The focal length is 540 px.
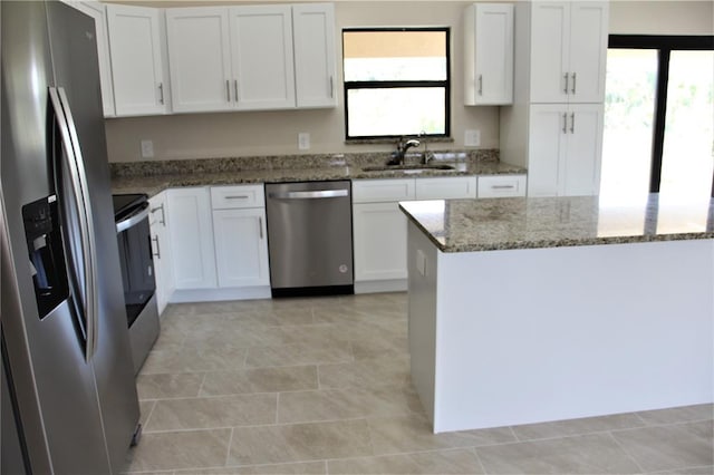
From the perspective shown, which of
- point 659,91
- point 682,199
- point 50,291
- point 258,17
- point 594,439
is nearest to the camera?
point 50,291

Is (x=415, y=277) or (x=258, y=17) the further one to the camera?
(x=258, y=17)

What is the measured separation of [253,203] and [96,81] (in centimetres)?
189

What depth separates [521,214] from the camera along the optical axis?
7.66 feet

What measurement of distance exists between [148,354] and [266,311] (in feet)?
2.82

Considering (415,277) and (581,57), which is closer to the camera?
(415,277)

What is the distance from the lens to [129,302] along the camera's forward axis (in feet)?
8.81

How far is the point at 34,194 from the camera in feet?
4.51

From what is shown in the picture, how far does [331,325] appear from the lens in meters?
3.40

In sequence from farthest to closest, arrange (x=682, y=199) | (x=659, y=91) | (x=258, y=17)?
1. (x=659, y=91)
2. (x=258, y=17)
3. (x=682, y=199)

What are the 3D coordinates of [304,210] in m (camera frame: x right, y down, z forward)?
(-0.37, -0.19, 3.76)

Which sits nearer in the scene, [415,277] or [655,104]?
[415,277]

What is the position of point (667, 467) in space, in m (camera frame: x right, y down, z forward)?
(1.13, 0.84, 1.96)

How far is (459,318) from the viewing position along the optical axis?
2.08 meters

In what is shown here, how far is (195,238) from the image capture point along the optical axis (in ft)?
12.3

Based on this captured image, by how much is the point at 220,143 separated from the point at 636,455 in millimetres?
3472

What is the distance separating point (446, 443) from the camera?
2133 millimetres

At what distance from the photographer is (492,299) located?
208 cm

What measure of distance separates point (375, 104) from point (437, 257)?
8.64 feet

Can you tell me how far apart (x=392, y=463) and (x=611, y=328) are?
1.04 m

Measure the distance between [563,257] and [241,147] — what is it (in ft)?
9.53

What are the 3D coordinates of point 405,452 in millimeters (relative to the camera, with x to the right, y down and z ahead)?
(189, 834, 2090)

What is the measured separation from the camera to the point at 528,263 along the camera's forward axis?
2068 mm
